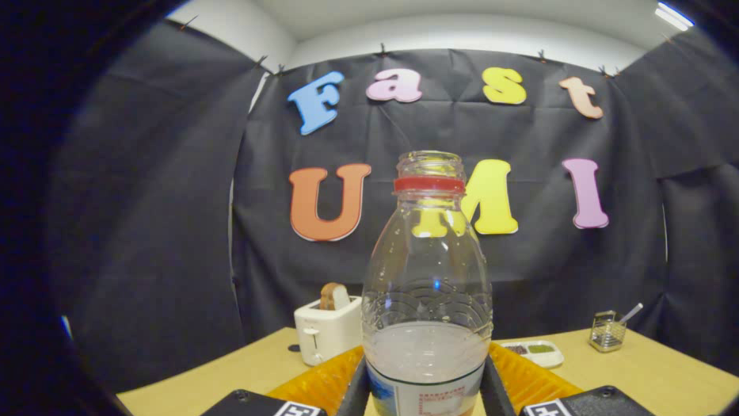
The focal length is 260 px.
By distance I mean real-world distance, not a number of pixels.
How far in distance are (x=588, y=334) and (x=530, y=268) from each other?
322 mm

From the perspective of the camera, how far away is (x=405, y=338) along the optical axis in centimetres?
8.8

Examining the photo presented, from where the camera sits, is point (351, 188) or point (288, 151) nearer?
point (351, 188)

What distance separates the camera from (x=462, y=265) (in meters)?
0.095

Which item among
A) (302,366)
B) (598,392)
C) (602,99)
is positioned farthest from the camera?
(602,99)

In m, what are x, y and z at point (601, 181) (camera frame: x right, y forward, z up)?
(0.852, 0.689, 0.159)

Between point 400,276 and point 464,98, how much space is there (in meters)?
1.061

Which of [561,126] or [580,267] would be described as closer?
[580,267]

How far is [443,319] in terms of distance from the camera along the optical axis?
87 mm

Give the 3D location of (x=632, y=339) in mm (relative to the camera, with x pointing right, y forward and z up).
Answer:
(693, 325, -383)

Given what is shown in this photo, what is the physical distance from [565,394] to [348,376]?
9.7 cm

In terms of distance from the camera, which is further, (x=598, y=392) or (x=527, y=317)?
(x=527, y=317)

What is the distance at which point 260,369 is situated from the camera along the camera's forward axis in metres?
0.451

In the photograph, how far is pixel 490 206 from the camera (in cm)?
78.1

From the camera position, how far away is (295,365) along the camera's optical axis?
1.610 ft

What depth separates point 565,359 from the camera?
0.367 m

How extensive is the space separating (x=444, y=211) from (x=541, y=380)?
0.096 m

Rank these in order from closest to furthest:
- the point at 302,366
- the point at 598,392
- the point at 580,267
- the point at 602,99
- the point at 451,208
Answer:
the point at 598,392 < the point at 451,208 < the point at 302,366 < the point at 580,267 < the point at 602,99

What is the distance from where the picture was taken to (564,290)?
25.11 inches

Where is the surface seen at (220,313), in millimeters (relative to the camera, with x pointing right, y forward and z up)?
(-622, 831, -434)

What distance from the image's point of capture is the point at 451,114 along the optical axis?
3.029 ft

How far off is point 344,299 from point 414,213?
1.901 feet

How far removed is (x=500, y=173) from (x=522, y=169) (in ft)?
0.282
